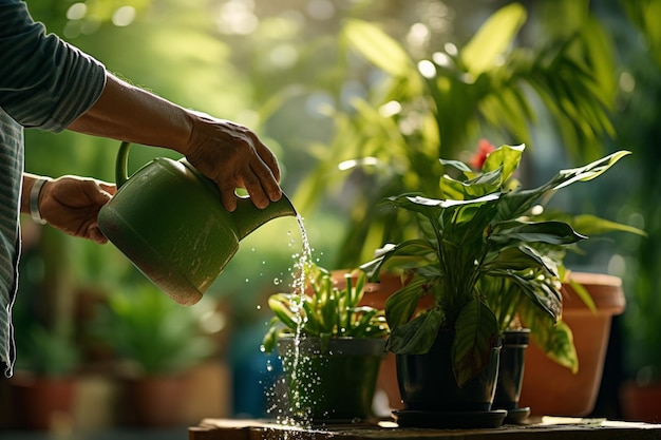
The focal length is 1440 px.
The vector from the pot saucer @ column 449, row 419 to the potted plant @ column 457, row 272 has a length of 0.19 m.
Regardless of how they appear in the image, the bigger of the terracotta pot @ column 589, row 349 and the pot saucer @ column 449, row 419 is the terracotta pot.
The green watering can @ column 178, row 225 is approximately 0.16 m in width.
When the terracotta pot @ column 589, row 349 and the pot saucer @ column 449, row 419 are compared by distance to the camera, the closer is the pot saucer.
